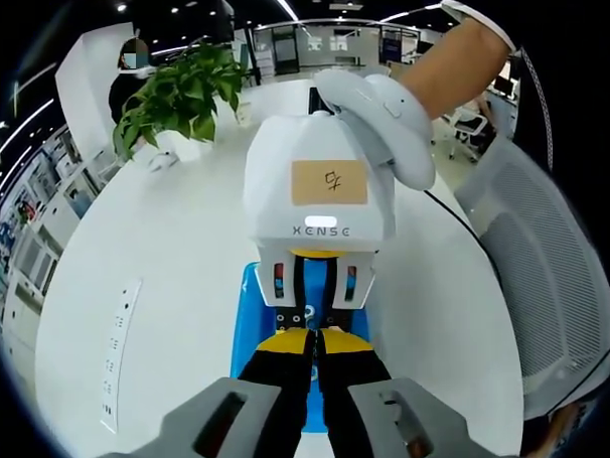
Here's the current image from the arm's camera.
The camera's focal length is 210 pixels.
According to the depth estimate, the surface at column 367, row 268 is 14.2 cm from the camera.
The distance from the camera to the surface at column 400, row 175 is 7.7 cm.
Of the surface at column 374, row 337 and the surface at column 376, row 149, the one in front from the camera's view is the surface at column 376, row 149.
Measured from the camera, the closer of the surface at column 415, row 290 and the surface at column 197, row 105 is the surface at column 415, row 290.
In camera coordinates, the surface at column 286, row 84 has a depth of 124.2 cm.
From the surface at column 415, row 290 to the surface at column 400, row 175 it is 20.8 cm.
